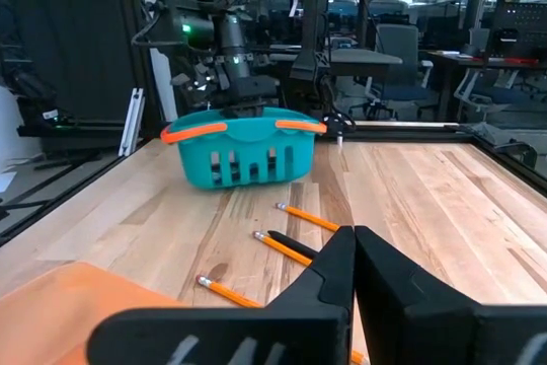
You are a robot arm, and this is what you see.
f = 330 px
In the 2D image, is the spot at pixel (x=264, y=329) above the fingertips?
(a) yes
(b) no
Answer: b
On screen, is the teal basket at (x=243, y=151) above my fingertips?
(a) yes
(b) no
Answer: a
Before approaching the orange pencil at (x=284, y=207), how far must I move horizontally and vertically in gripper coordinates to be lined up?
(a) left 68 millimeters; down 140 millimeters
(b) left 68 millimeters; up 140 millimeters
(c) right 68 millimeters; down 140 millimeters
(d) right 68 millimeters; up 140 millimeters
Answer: a
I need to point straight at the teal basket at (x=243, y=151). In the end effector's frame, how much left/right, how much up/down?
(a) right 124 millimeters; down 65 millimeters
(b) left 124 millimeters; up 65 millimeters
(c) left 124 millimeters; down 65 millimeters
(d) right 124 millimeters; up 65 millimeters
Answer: c
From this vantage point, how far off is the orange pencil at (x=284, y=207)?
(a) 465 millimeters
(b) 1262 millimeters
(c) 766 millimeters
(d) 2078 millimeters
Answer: a
